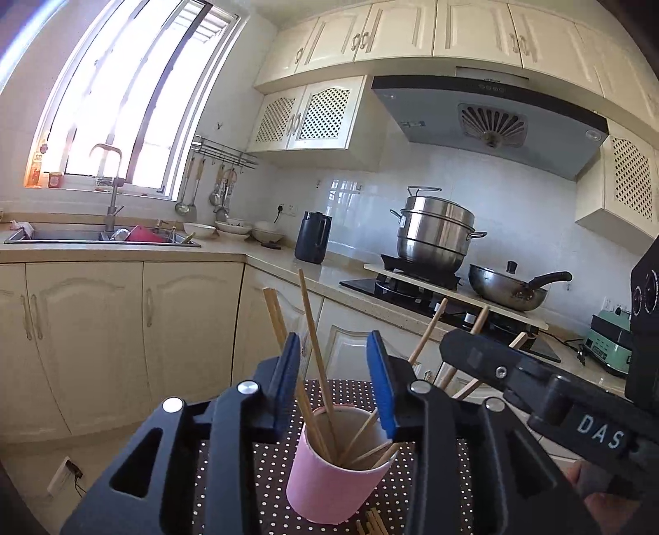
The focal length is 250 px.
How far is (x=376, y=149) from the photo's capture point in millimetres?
1243

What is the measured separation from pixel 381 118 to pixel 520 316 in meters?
1.181

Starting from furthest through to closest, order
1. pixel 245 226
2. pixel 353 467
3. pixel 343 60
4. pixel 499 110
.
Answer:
pixel 245 226, pixel 343 60, pixel 499 110, pixel 353 467

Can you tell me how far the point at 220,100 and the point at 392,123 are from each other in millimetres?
1029

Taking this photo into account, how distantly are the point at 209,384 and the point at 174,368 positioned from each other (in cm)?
21.8

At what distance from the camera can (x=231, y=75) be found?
110.6cm

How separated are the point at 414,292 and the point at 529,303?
407 mm

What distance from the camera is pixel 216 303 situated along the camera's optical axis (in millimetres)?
933

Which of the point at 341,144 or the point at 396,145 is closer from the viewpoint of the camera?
the point at 341,144

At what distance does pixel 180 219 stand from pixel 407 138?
1.310 metres

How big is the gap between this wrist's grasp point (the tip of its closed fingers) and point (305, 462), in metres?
0.112

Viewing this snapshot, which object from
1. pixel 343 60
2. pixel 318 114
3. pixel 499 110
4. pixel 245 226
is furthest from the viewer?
pixel 245 226

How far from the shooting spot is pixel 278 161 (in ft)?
4.923

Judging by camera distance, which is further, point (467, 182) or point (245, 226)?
point (245, 226)

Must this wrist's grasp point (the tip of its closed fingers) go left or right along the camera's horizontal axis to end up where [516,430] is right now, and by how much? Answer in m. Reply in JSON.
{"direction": "right", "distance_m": 0.057}

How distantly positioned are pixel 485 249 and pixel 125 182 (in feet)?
6.023

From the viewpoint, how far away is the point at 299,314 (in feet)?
2.804

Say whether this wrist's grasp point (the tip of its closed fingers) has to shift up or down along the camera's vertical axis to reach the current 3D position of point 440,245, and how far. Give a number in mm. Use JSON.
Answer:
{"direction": "up", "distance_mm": 134}

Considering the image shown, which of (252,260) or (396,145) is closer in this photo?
(252,260)

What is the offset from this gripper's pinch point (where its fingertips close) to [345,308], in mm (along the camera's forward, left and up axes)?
(624, -43, -65)

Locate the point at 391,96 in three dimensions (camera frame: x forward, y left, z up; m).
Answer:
(0.780, -0.229, 0.688)

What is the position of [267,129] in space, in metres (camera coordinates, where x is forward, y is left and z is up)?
(1.334, 0.392, 0.889)

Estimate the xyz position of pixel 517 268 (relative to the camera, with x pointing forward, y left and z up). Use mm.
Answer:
(940, -856, 30)

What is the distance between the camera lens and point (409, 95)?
0.735 meters

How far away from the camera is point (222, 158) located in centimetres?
130.5

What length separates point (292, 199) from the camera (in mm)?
1647

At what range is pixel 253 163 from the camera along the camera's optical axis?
59.05 inches
